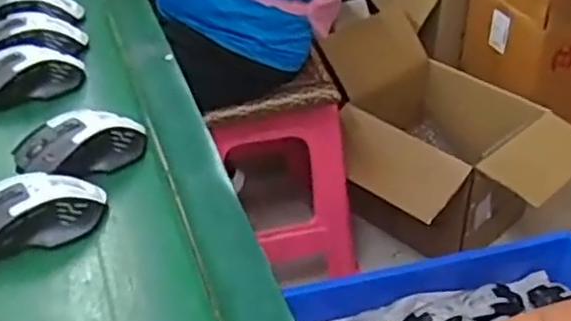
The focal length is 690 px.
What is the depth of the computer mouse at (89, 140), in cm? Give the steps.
Edge pixels: (20, 141), (144, 155)
Actual span ≈ 11.3 cm
Span in the image = √((144 - 20)² + (155 - 141)²) = 125 px
Distance = focal length · actual span / span in the image = 690 · 11.3 / 125 = 62.4 cm
